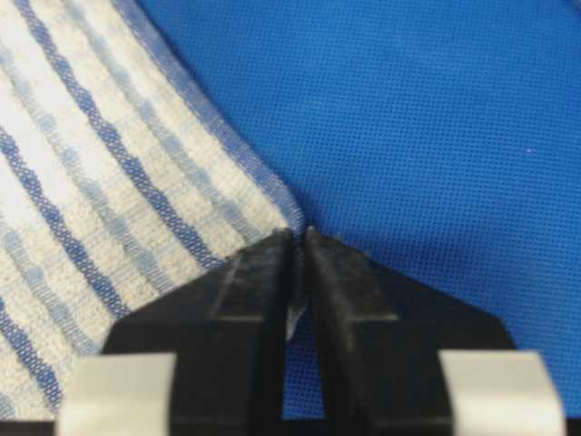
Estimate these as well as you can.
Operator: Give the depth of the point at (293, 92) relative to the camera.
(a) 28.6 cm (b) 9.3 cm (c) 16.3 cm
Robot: c
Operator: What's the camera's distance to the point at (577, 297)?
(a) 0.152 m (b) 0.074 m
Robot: a
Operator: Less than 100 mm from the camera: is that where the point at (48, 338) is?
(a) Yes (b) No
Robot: b
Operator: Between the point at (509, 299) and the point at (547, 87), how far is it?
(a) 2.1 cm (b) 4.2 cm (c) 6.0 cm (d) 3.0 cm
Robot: c
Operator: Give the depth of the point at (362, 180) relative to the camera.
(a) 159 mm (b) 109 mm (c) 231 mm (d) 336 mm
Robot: a
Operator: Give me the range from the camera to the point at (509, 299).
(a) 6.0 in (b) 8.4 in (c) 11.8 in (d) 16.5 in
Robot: a
